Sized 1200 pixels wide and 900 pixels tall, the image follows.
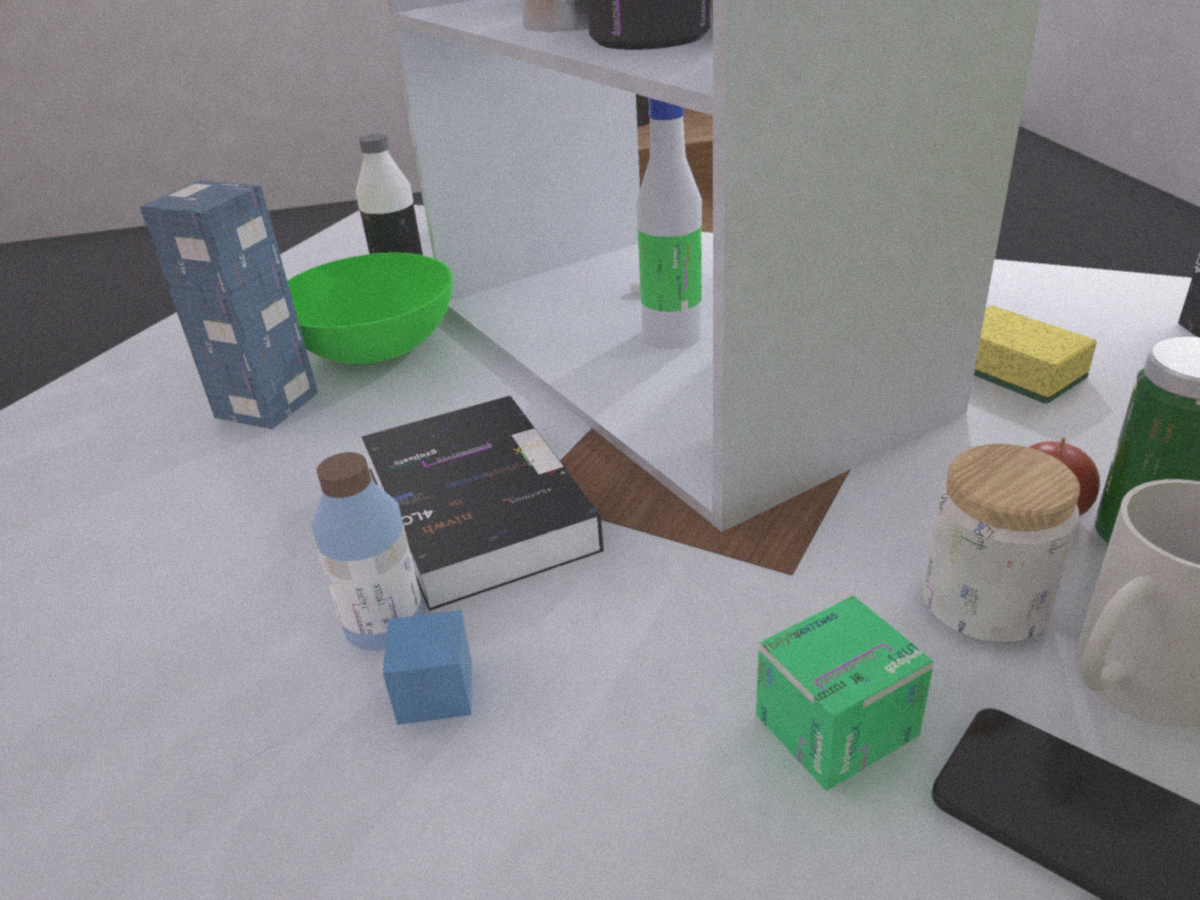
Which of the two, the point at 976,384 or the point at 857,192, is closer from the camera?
the point at 857,192

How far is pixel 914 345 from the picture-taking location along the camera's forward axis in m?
0.707

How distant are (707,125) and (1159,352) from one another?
1.376 m

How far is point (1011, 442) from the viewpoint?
0.752 meters

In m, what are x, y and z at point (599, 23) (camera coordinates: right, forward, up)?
(0.000, 0.640, 0.297)

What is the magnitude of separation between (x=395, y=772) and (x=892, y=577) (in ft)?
1.140

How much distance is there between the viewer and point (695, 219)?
0.838m

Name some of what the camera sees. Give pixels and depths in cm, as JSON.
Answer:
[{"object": "mug", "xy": [1160, 614], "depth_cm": 48.1}]

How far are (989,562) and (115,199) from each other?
4.268 m

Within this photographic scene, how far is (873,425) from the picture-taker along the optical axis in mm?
724

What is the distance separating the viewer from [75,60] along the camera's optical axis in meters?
3.639

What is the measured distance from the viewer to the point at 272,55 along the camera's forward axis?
375.2 centimetres

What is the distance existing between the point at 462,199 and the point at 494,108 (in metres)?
0.099

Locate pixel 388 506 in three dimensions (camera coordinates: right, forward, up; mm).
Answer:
(-131, 571, -35)

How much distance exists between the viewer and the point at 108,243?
152.03 inches

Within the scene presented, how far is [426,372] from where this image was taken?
3.018ft

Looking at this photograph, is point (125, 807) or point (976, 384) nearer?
point (125, 807)

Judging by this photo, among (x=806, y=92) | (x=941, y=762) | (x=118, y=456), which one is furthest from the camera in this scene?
(x=118, y=456)
